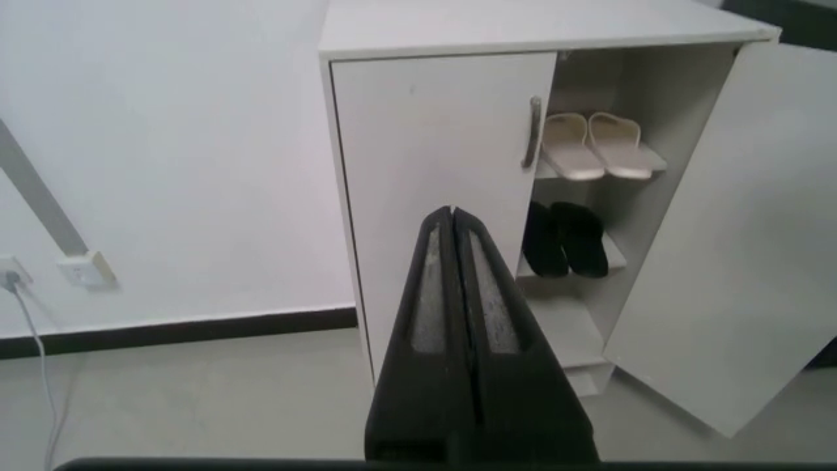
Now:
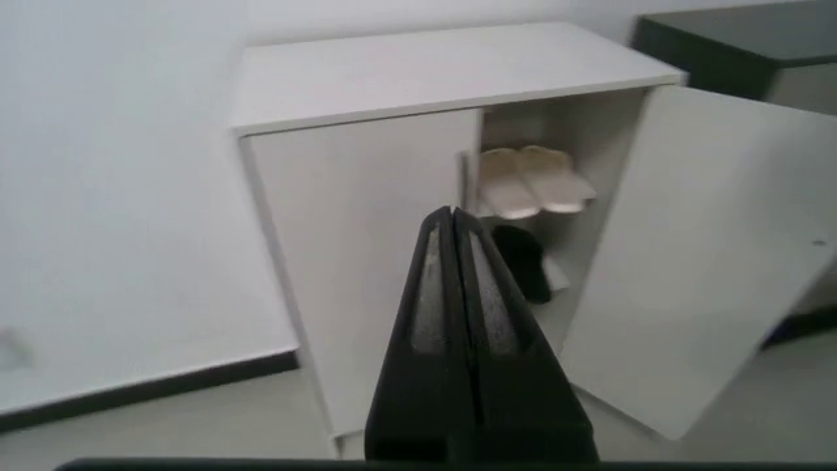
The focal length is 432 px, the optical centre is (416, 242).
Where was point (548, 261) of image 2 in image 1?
[607, 236]
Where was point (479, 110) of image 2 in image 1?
[557, 55]
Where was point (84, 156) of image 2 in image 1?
[178, 96]
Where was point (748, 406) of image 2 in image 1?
[815, 420]
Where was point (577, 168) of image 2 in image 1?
[645, 140]
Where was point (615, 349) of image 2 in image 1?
[670, 332]
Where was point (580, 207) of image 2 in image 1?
[649, 174]
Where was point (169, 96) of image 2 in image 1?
[257, 43]
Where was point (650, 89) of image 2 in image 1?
[742, 46]
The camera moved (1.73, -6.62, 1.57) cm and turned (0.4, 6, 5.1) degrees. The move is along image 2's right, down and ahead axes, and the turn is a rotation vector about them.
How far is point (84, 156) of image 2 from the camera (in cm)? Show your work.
In image 1: (178, 96)
Lens distortion: small
With the camera's turn undone = (178, 96) rotated by (-0.4, -6, -5.1) degrees = (103, 115)
Shift in y = 115 - 156 = -41 px
Pixels from centre = 115 - 242 = -127 px
Depth = (focal length * move down - pixels from centre * move ahead) / shift = (432 * (-6.62) - (-127) * 1.57) / (-41) = (-2859.84 - (-199.39)) / (-41) = -2660.45 / (-41) = 64.9 cm
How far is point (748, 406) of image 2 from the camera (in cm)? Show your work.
In image 1: (815, 420)
Lens distortion: small
With the camera's turn undone = (815, 420) rotated by (-0.4, -6, -5.1) degrees = (752, 377)
Shift in y = 377 - 406 = -29 px
Pixels from centre = 377 - 242 = 135 px
Depth = (focal length * move down - pixels from centre * move ahead) / shift = (432 * (-6.62) - 135 * 1.57) / (-29) = (-2859.84 - 211.95) / (-29) = -3071.79 / (-29) = 105.9 cm
